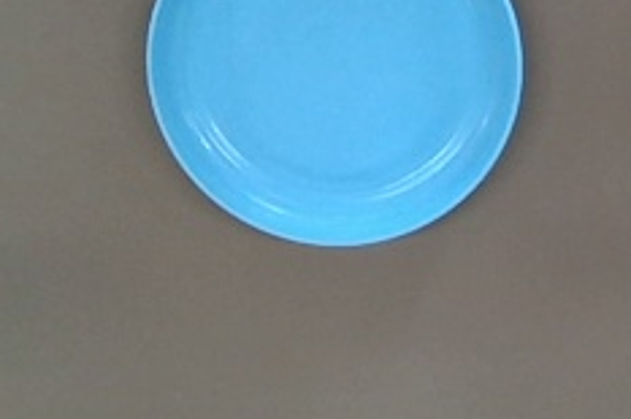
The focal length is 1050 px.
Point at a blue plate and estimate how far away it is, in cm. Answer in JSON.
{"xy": [334, 50], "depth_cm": 56.9}
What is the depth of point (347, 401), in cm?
63.1
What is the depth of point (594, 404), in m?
0.633
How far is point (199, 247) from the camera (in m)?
0.605
